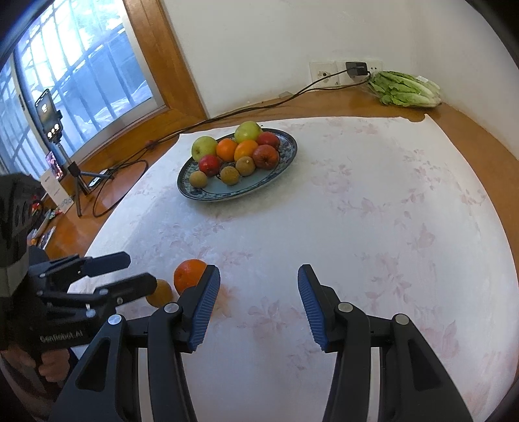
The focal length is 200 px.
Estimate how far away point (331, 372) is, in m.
0.098
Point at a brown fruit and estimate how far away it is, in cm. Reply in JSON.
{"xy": [229, 175], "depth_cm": 23.6}
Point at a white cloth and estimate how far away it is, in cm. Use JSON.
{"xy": [395, 223], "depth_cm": 15.8}
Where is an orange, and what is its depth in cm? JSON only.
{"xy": [188, 273], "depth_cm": 14.5}
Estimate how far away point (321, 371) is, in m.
0.101
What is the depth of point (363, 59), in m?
0.418
